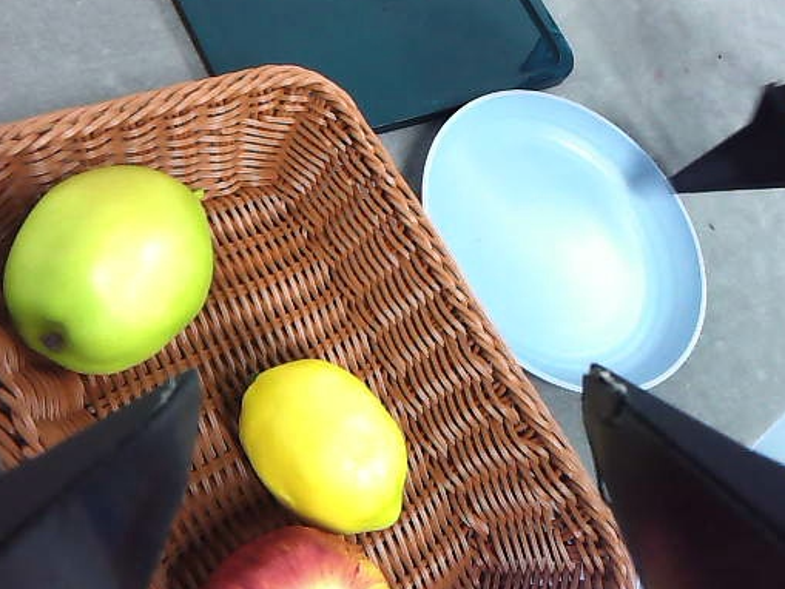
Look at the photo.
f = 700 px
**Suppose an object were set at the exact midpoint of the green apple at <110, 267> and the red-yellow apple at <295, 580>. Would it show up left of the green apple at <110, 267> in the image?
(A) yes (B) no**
(B) no

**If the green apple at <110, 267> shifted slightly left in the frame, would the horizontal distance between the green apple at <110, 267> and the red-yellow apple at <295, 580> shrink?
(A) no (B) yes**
(A) no

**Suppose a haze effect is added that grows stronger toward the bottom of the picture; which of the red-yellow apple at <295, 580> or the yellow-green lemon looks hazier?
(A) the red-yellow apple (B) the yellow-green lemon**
(A) the red-yellow apple

